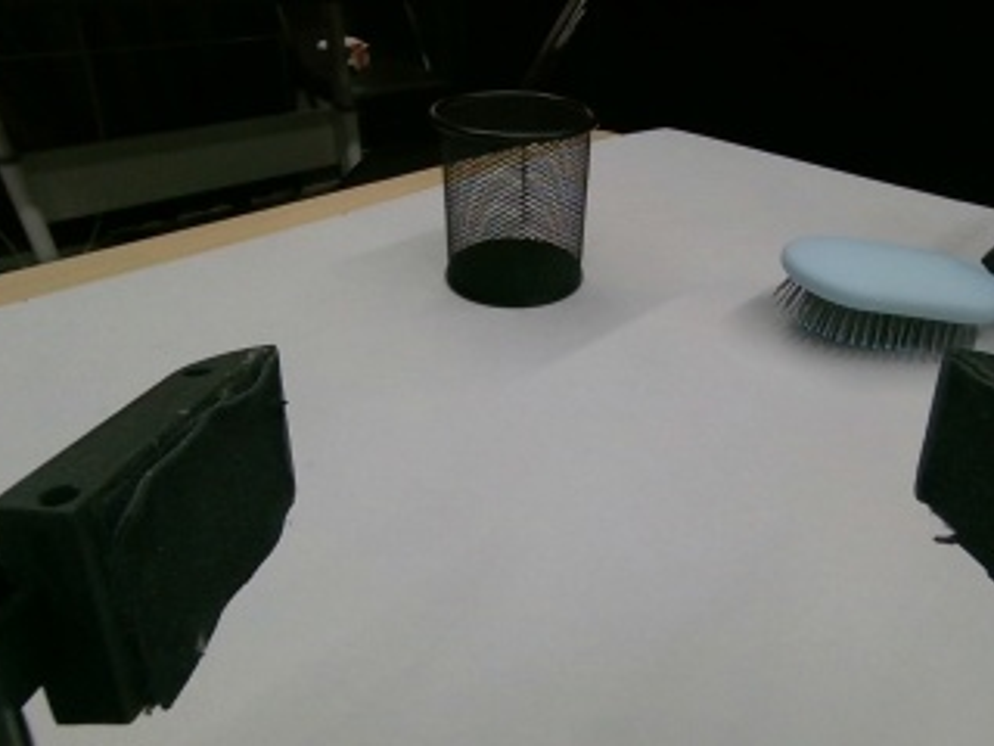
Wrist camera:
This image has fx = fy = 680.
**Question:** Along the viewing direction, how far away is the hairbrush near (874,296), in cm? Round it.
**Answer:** 34

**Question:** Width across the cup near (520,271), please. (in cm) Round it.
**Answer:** 8

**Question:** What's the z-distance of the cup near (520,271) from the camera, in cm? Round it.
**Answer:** 37

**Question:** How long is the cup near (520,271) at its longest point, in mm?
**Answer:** 126

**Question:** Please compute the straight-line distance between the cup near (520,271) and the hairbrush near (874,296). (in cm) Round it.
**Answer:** 19

